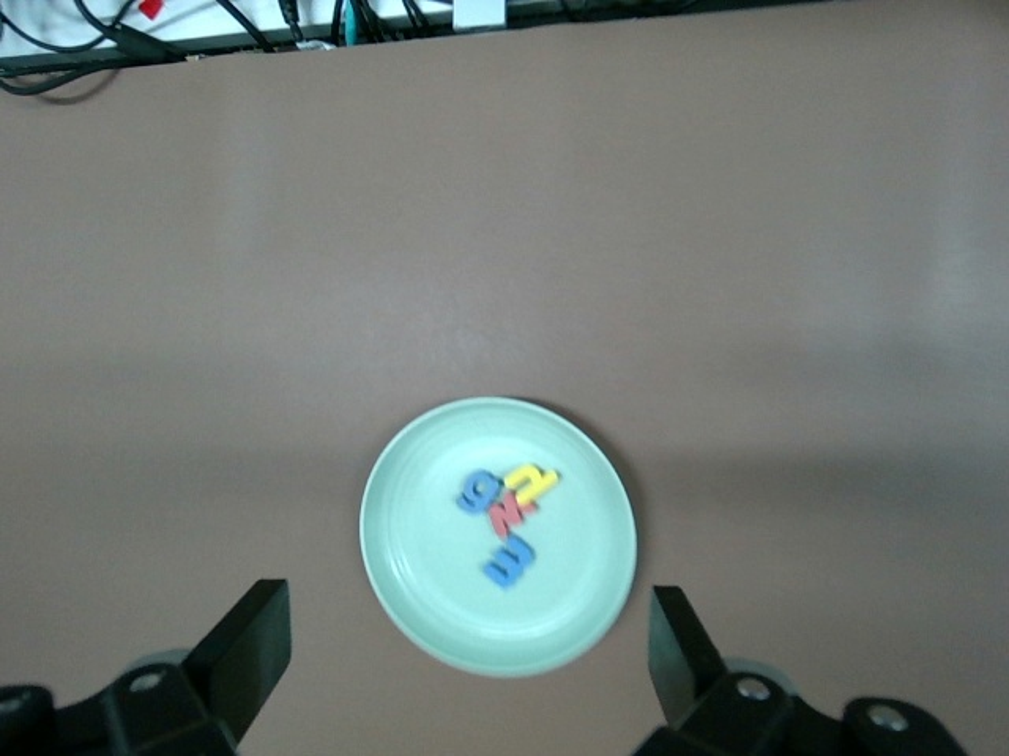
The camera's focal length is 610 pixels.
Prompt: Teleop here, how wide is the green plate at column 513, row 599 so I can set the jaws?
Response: 19.8 cm

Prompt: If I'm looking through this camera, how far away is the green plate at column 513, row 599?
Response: 45.4 cm

